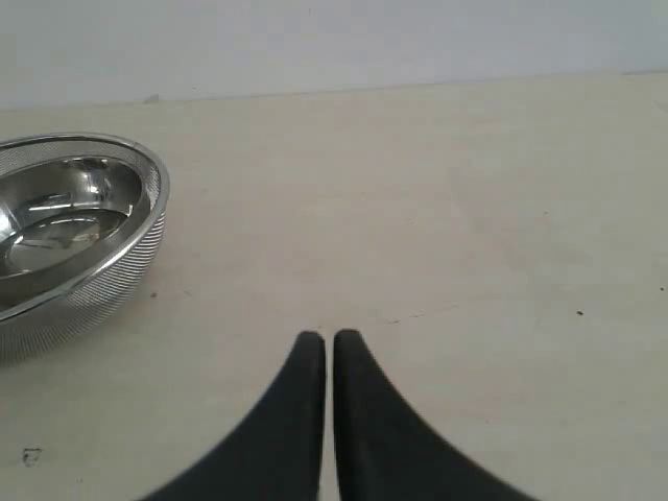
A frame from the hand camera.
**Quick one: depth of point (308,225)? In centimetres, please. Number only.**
42.4

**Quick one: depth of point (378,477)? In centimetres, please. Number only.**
6.5

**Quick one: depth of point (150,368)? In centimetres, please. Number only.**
31.1

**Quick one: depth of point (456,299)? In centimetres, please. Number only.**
34.7

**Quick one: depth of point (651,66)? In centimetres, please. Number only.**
66.1

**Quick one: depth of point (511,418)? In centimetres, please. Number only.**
27.3

